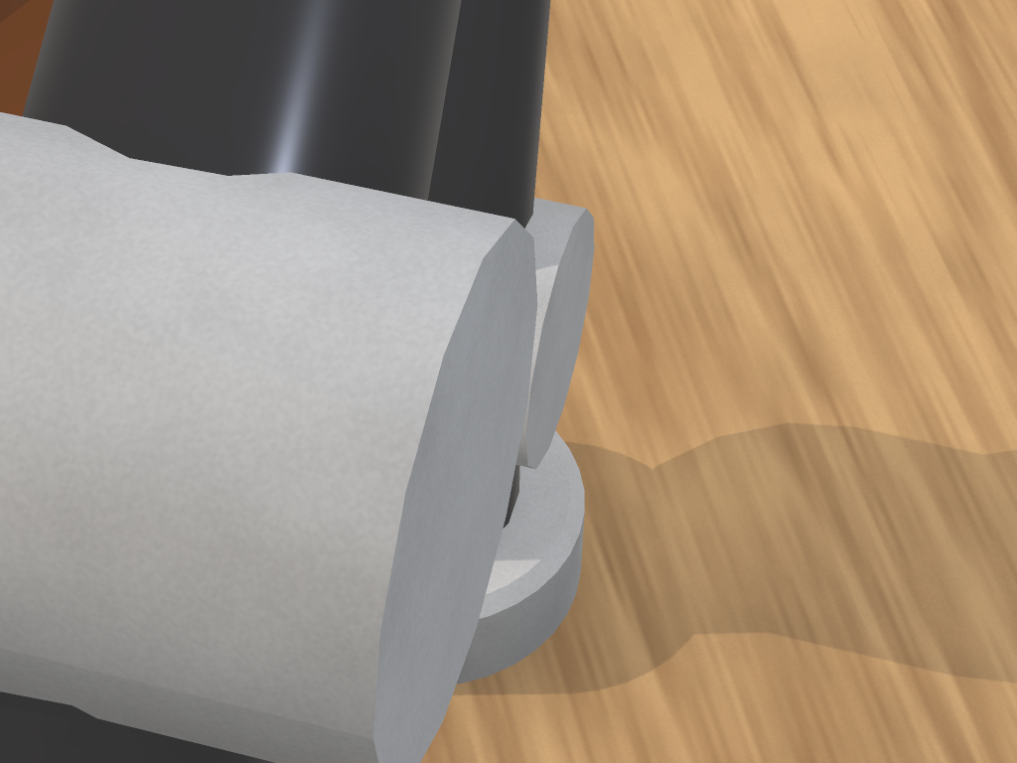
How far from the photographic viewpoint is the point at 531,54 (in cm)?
58.9

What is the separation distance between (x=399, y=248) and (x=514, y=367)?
0.04 m

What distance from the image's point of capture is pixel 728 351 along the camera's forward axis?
0.79m

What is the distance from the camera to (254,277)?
0.901 feet

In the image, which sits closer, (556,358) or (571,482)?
(556,358)

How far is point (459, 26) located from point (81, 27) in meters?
0.27

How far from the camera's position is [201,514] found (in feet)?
0.88

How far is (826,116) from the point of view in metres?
0.86

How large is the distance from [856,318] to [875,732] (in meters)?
0.15

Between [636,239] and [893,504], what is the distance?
12.8 cm

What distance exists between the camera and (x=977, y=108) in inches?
33.98

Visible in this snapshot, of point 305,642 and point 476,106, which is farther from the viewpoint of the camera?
point 476,106

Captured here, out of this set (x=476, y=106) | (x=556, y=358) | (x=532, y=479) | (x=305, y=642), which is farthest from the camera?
(x=532, y=479)

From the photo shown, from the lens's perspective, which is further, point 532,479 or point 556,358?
point 532,479

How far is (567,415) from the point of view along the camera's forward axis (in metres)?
0.77

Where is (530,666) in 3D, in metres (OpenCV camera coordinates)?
(0.006, 0.078, 0.707)

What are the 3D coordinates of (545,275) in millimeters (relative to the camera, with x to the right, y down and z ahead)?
(9, -25, 616)

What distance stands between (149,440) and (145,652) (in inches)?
0.95

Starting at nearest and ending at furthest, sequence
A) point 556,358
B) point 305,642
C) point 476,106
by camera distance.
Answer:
point 305,642 → point 476,106 → point 556,358

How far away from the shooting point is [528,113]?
600mm

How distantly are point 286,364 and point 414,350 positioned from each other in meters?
0.01

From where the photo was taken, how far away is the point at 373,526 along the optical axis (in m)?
0.27

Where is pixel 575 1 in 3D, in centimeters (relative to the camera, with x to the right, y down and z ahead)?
(2.3, -13.2, 89.7)
